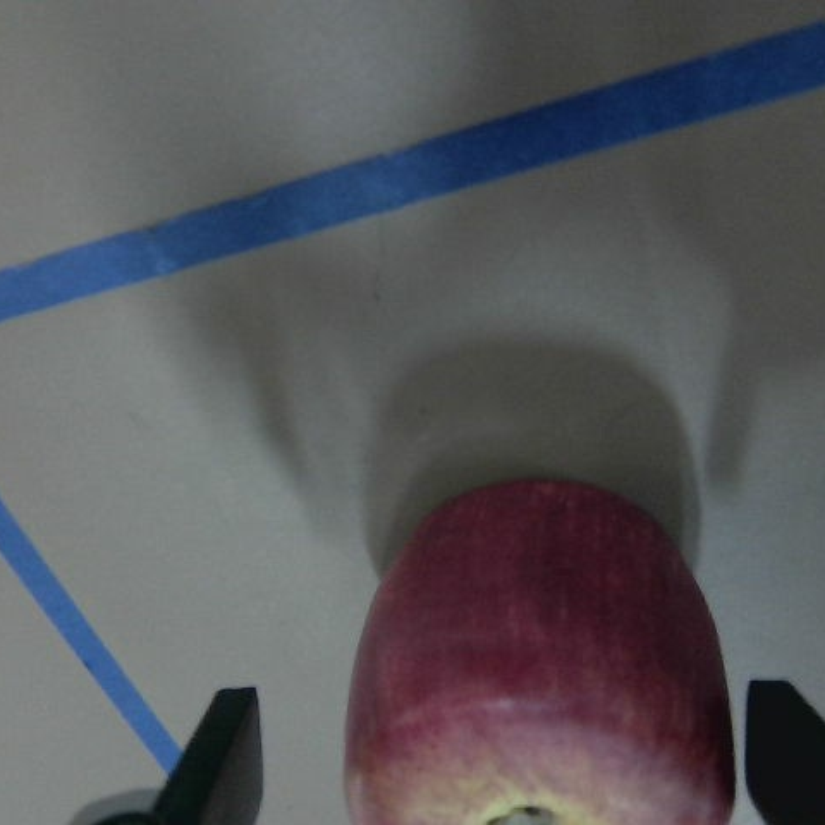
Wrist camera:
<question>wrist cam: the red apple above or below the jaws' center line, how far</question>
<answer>1.9 cm up.</answer>
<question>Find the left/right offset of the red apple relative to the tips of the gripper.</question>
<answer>0.4 cm to the right.</answer>
